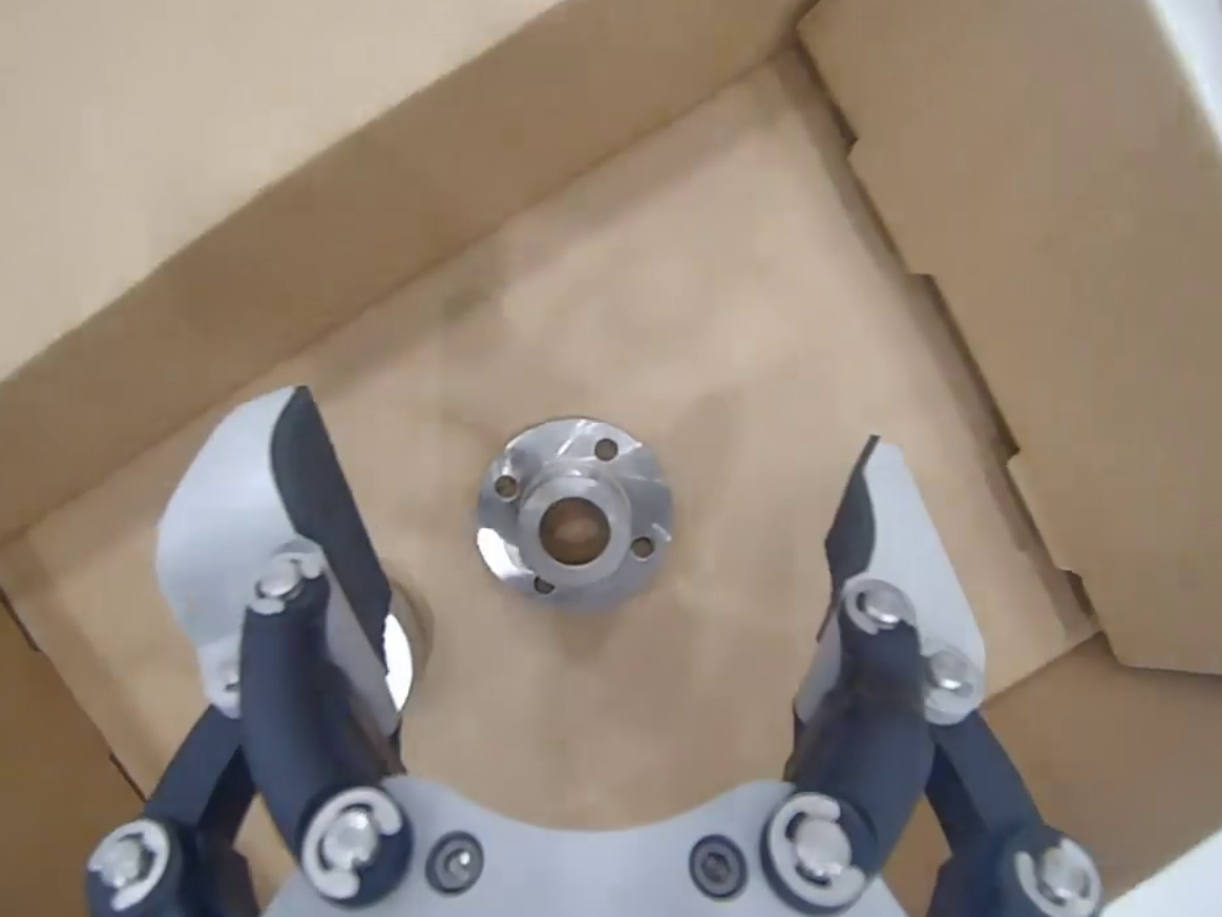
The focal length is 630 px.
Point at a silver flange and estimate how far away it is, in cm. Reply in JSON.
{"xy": [577, 523], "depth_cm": 18.3}
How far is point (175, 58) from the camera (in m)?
0.124
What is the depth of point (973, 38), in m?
0.137
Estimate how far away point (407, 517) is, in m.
0.188
